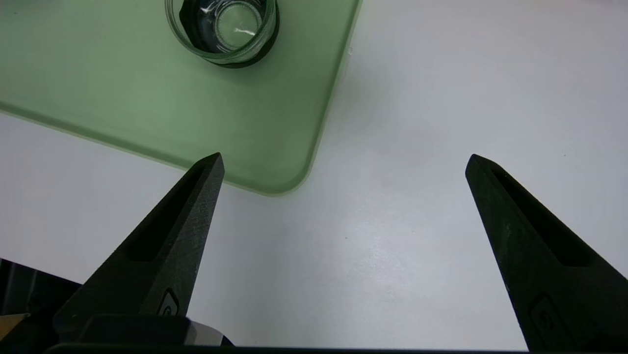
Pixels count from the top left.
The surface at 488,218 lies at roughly 4.1 in from the camera.
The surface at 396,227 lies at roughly 11.3 in from the camera.
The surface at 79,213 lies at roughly 11.8 in from the camera.
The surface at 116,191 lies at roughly 11.6 in from the camera.
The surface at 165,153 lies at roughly 11.3 in from the camera.
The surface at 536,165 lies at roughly 10.8 in from the camera.
